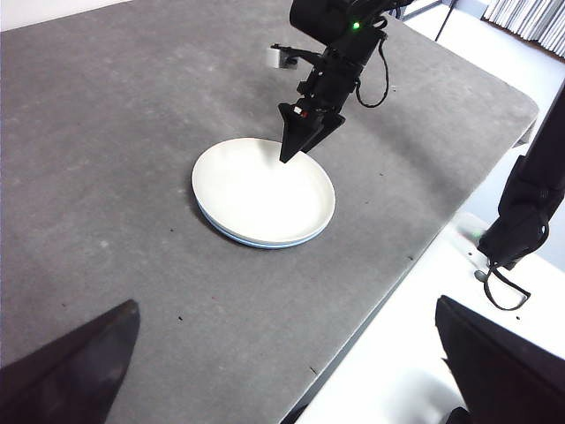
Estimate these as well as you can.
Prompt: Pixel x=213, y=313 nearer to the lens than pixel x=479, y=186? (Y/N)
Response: Y.

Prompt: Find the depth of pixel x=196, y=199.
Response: Depth: 562 millimeters.

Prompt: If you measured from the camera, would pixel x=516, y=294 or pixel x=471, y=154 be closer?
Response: Looks like pixel x=516, y=294.

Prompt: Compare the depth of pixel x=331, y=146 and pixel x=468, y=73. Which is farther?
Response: Pixel x=468, y=73 is the more distant one.

